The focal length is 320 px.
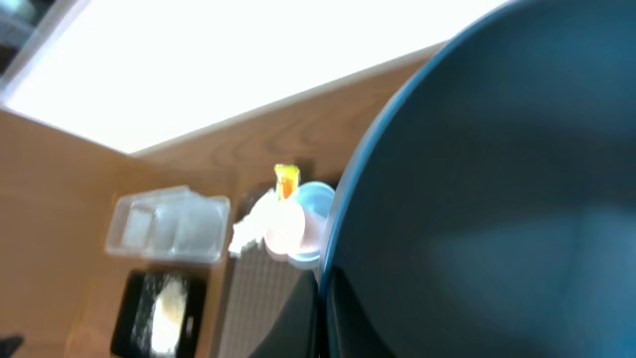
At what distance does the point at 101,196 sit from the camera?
106.8 cm

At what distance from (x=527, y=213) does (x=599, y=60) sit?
0.227 ft

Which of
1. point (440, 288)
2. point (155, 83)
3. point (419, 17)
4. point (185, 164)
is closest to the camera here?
point (440, 288)

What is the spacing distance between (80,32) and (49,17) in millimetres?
60

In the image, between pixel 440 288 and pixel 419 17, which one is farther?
pixel 419 17

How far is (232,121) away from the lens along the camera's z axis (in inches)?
31.39

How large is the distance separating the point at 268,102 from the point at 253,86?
0.065 metres

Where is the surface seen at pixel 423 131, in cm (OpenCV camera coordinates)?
(4.1, -1.7, 12.1)

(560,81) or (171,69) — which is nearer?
(560,81)

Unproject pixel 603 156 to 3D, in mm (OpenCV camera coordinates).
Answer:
(132, -10, 146)

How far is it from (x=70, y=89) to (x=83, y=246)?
0.513m

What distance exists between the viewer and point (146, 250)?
2.366ft

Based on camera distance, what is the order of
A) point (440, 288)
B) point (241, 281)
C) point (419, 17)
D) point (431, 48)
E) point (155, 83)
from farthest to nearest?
point (155, 83) > point (241, 281) > point (431, 48) > point (419, 17) > point (440, 288)

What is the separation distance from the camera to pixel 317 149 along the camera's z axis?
23.30 inches

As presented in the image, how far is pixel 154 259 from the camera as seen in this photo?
0.811 m

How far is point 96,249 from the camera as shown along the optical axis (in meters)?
1.038

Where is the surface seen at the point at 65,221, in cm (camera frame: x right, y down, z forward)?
(-76.8, 13.4, 98.1)

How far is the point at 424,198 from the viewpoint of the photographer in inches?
4.92

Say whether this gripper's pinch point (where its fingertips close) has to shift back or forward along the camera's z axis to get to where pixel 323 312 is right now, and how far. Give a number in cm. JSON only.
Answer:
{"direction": "back", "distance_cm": 1.8}

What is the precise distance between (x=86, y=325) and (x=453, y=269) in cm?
113.5

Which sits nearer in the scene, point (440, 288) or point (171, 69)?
point (440, 288)

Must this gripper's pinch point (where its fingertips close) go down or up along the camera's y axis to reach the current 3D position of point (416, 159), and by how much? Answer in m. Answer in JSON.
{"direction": "up", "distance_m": 0.042}

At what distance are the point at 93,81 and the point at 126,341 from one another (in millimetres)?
609

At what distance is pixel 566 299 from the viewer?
0.145 metres

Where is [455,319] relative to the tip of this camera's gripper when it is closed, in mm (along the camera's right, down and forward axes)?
(58, 23, 36)

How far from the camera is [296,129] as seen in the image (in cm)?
64.3

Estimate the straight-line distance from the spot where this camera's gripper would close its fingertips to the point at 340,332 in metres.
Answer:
0.036
